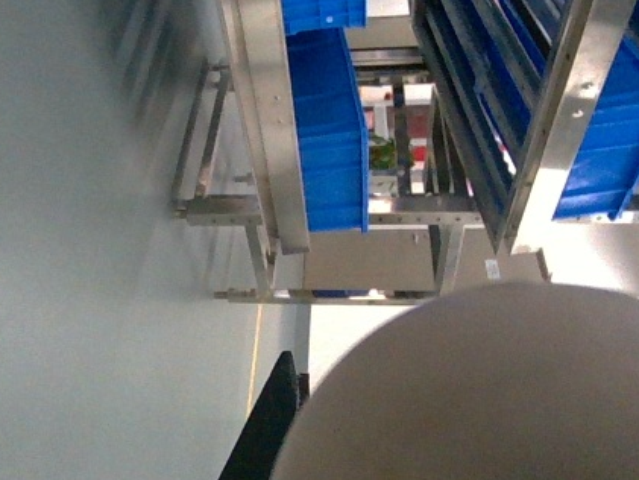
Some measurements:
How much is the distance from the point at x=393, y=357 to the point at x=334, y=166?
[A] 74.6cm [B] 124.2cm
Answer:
B
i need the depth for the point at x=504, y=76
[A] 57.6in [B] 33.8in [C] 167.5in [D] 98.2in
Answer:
A
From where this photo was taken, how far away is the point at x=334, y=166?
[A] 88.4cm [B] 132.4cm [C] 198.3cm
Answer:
B
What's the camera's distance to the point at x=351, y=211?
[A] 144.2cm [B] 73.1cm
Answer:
A
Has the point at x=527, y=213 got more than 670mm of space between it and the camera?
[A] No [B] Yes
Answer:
B
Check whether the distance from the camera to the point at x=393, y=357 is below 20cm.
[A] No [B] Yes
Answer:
B
